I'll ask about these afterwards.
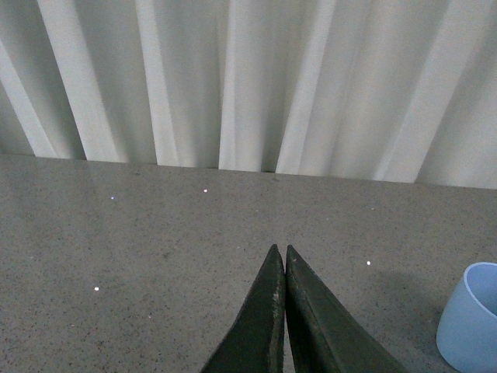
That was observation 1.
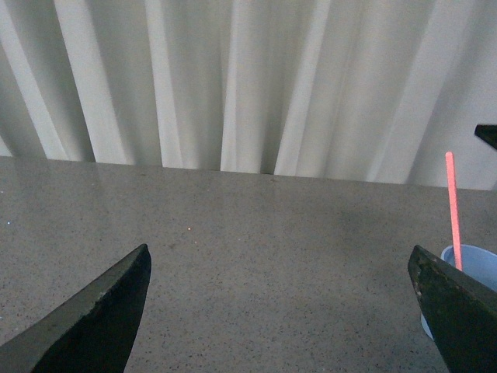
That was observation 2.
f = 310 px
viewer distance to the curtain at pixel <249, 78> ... 22 inches.
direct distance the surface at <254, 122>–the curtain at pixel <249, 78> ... 4 inches.
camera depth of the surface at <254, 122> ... 24 inches.
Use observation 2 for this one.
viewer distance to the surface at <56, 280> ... 16 inches.
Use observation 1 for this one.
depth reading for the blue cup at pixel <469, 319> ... 11 inches.
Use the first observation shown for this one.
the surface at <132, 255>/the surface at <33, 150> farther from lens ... The surface at <33, 150>.
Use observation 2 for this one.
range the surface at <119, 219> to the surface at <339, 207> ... 16 inches.
